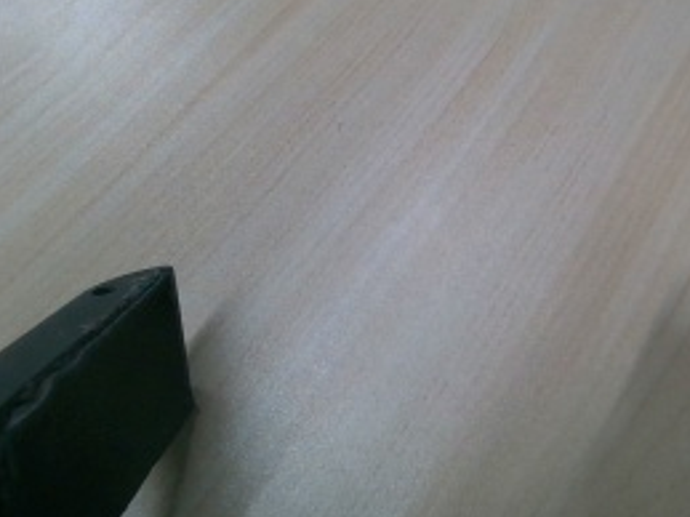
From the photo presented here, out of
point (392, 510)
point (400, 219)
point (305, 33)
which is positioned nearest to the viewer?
point (392, 510)

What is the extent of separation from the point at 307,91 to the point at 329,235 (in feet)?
0.12

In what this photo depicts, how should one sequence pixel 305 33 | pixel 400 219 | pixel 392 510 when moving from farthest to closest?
pixel 305 33 → pixel 400 219 → pixel 392 510

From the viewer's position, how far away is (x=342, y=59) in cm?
13.1

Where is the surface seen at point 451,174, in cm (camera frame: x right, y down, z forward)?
(2.2, -1.7, 11.5)

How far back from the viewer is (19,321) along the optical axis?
11.0 cm

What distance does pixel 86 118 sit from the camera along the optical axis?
0.13m

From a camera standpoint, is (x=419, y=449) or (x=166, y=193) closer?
(x=419, y=449)

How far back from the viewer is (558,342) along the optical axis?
9.8 cm

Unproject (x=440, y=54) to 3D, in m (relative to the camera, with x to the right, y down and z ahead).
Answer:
(0.022, -0.047, 0.130)

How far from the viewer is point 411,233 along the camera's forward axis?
0.362 feet

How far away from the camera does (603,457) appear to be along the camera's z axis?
89mm

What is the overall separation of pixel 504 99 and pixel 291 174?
0.05 meters

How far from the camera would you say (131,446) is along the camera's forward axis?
0.07m

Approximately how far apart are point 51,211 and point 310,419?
0.07 m

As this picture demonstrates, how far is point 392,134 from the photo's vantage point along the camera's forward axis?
0.397ft

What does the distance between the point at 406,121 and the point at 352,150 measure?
1.3cm

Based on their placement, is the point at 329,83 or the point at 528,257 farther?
the point at 329,83

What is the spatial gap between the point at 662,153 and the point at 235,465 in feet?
0.33

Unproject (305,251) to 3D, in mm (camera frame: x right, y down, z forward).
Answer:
(-7, -1, 111)

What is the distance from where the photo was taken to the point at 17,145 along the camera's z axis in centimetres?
12.8

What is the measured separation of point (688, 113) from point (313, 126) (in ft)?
0.27

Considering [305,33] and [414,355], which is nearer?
[414,355]
